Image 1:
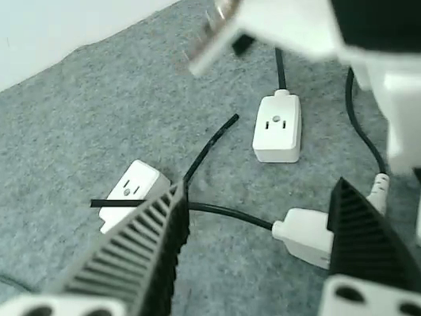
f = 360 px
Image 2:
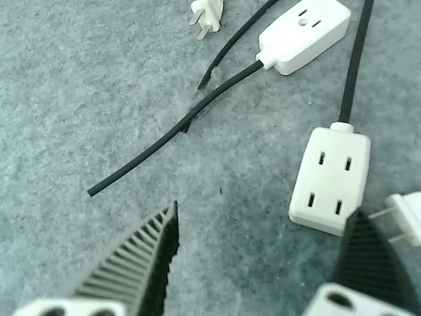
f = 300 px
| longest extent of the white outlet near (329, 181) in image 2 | 2.3 inches. |
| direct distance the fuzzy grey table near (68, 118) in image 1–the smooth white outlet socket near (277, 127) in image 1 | 9.3 inches. |
